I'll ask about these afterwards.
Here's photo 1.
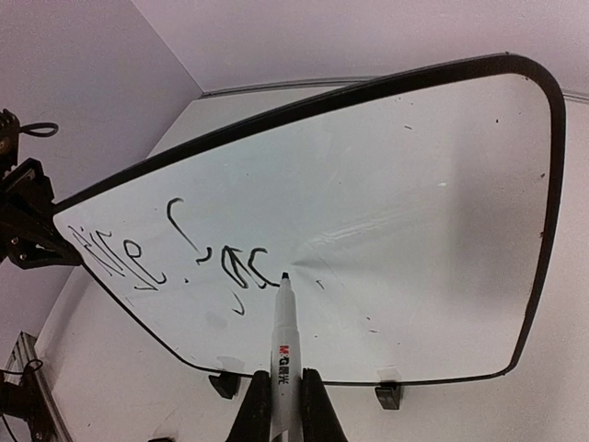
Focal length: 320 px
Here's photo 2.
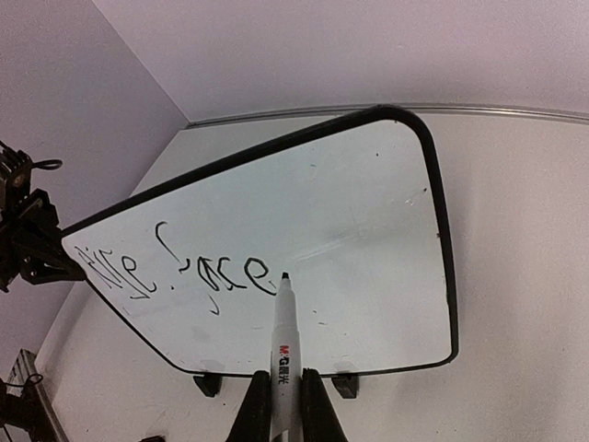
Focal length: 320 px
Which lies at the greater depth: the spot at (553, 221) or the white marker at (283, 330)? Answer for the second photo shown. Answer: The spot at (553, 221)
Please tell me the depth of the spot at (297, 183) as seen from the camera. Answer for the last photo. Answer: Approx. 15.5cm
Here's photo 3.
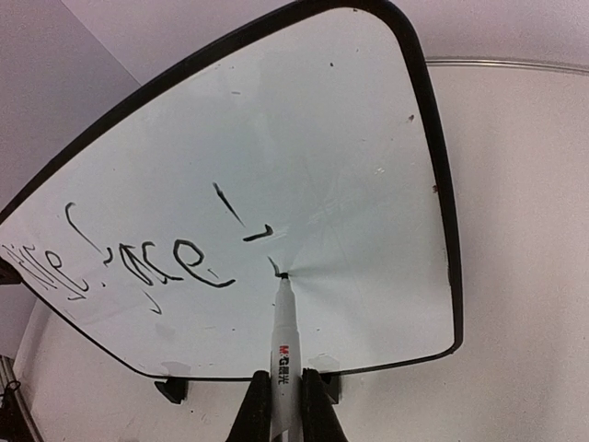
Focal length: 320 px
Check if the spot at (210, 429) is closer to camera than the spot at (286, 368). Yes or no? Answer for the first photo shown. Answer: No
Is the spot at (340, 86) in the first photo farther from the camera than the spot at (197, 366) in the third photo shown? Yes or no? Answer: Yes
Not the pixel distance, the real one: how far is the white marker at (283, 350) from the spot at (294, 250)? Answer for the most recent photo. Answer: Approx. 4.4cm
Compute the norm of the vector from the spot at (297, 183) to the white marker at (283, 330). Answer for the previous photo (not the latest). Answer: Approx. 7.4cm
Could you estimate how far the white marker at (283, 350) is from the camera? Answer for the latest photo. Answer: Approx. 9.9cm
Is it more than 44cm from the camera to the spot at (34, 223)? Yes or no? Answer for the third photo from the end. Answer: No
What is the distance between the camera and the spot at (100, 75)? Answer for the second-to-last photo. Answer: Approx. 61.3cm
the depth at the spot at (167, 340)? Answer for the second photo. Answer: Approx. 28.7cm
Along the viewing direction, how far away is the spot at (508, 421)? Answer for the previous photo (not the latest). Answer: Approx. 18.1cm
